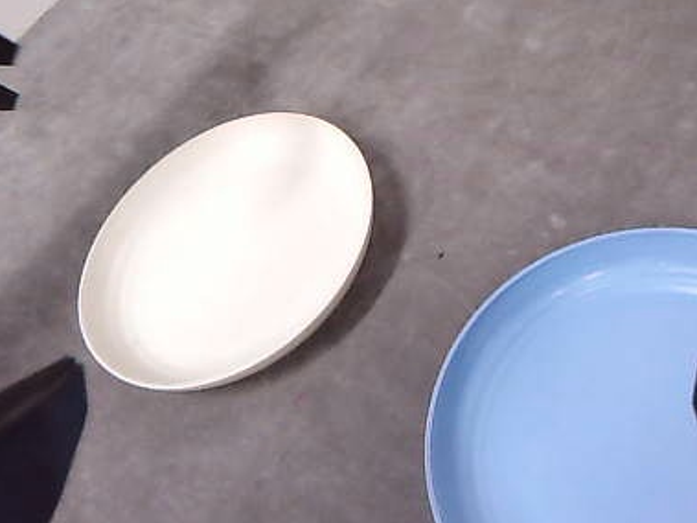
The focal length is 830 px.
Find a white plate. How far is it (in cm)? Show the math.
Position in the image: (230, 247)
Opposite edges: (108, 373), (346, 135)
Size in pixels = √((346 - 108)² + (373 - 135)²) = 337 px
Real size ≈ 19.7 cm
Distance from the camera = focal length × real size / size in pixels = 830 × 19.7 / 337 = 48.5 cm
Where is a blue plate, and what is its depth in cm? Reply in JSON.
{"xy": [679, 428], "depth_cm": 36.2}
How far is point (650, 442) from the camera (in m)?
0.363
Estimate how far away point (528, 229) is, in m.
0.457
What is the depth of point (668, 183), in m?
0.442
